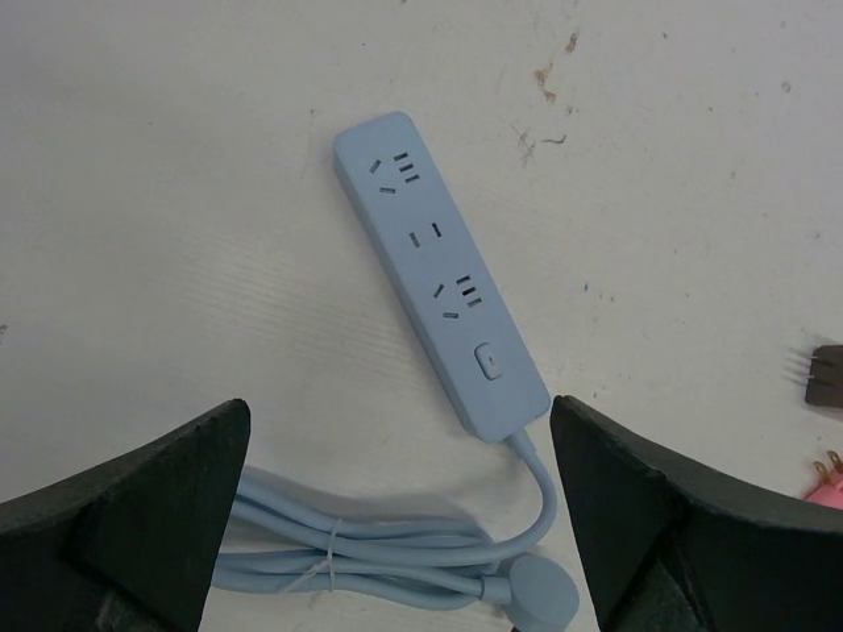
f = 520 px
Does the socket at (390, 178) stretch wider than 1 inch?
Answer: Yes
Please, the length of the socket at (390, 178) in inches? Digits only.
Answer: 6.7
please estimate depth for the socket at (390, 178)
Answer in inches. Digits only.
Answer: 10.1
